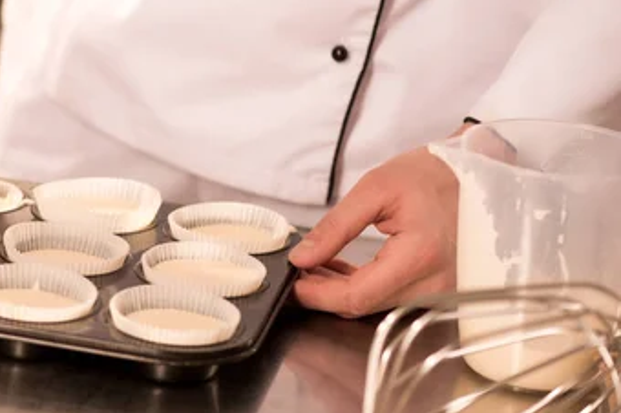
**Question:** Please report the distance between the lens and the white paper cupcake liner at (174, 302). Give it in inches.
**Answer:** Roughly 54.8 in from the viewpoint.

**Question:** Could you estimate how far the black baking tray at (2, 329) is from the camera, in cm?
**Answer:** About 133.6 cm from the camera.

